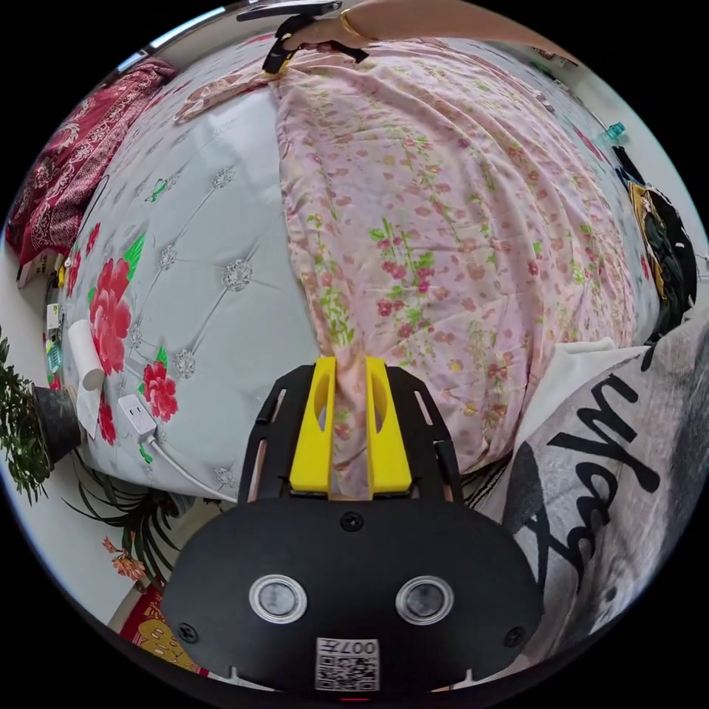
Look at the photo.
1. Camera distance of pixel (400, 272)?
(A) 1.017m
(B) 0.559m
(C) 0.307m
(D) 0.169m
(D)
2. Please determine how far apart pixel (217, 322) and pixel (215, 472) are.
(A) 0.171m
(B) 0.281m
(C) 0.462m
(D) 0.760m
(A)
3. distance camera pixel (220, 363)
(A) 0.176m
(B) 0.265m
(A)
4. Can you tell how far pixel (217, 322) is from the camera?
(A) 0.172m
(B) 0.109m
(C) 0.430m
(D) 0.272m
(A)
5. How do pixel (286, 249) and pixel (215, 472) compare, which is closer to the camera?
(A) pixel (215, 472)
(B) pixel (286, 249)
(B)
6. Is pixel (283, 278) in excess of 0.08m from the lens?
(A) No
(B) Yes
(B)
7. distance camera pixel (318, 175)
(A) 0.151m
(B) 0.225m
(A)
